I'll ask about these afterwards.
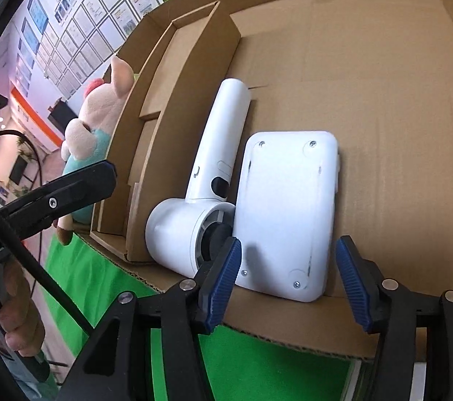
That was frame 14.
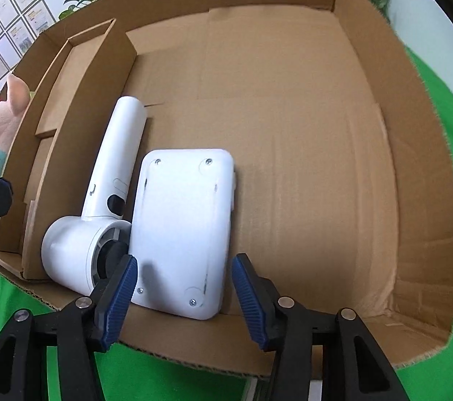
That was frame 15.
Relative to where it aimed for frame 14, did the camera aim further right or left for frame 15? Right.
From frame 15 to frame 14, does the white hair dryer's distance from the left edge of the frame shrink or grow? Grow.
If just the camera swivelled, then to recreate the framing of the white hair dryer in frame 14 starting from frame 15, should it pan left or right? Left.
